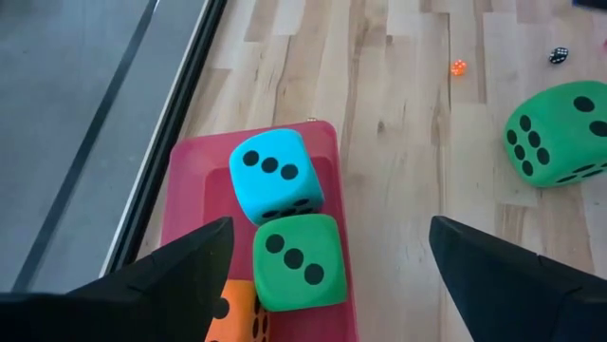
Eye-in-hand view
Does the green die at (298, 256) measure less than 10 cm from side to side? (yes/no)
Yes
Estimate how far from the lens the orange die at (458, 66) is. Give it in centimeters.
I'd say 39.3 cm.
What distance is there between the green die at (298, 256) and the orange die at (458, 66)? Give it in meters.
Around 0.318 m, point to point.
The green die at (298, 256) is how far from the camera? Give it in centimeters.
It's 26.4 cm away.
